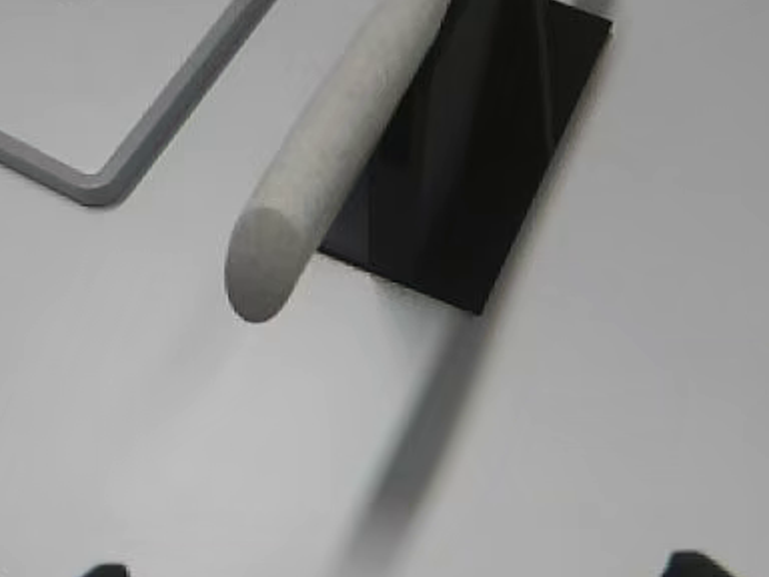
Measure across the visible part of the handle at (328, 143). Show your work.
Actual size ≈ 1.9 cm
Endpoints: (296, 124), (363, 164)
Apparent size = sqrt((363 - 296)^2 + (164 - 124)^2) = 78 px
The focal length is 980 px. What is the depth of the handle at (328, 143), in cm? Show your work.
Depth = focal length * actual size / apparent size = 980 * 1.9 / 78 = 23.9 cm
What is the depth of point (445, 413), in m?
0.374
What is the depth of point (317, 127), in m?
0.236
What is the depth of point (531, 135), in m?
0.401
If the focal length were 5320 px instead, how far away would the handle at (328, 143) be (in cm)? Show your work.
Depth = focal length * actual size / apparent size = 5320 * 1.9 / 78 = 129.6 cm
